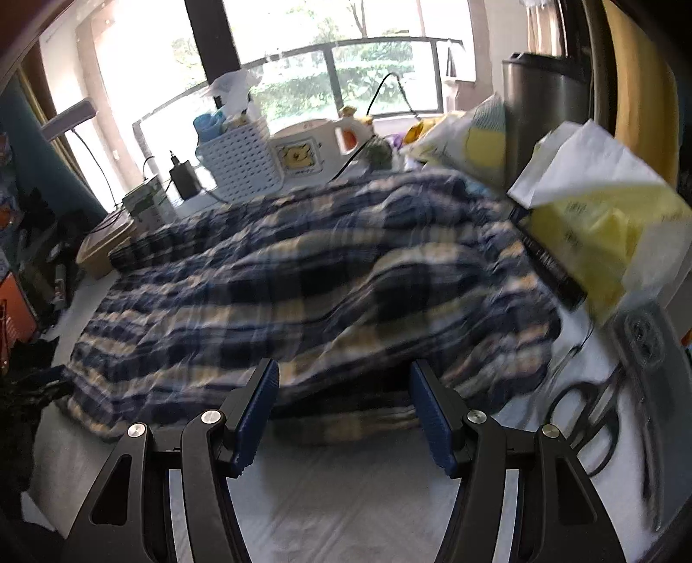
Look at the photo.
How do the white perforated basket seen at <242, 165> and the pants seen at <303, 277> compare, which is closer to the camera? the pants
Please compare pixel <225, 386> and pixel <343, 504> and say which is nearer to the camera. pixel <343, 504>
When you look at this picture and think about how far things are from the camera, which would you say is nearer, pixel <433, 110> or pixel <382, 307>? pixel <382, 307>
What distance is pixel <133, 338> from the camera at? ~18.8 centimeters
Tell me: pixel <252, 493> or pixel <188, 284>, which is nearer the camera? pixel <252, 493>
